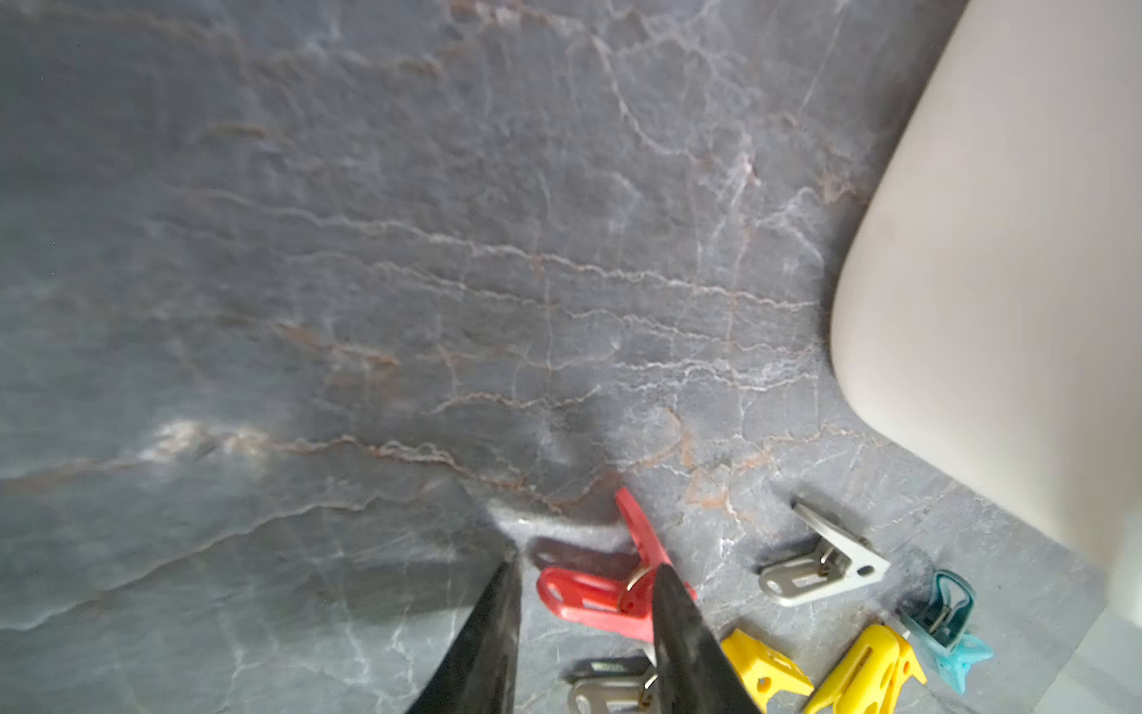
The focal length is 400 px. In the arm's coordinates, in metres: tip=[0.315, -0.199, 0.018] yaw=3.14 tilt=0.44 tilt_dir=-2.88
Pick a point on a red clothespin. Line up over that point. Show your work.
Red clothespin: at (592, 596)
Going straight down, the gripper lands at: (572, 563)
Offset right in the image ≈ 0.004 m
Offset up in the image ≈ -0.007 m
Image right, in the arm's axes = (cos(yaw), sin(yaw)) = (cos(3.14), sin(3.14)) = (-1.000, 0.002)
Image up, in the arm's axes = (-sin(yaw), cos(yaw)) = (-0.002, -1.000)
Move = offset right × image right + offset up × image up = 0.004 × (-1.000, 0.002) + (-0.007) × (-0.002, -1.000) = (-0.004, 0.007) m
Target = tip + move = (0.315, -0.199) + (-0.004, 0.007) = (0.311, -0.192) m
Length of the move = √((-0.004)² + 0.007²) = 0.008 m
Lined up before the move (within 0.02 m)? 0.008 < 0.02, so yes
